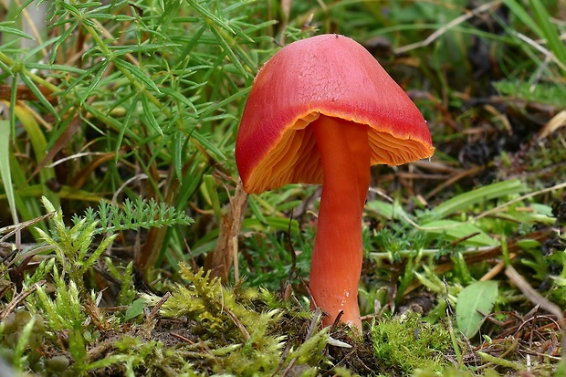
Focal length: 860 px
Input: how long is the mushroom actually, not in the image
Output: 2.6 in
Input: Width across the mushroom, please.
Output: 1.7 in
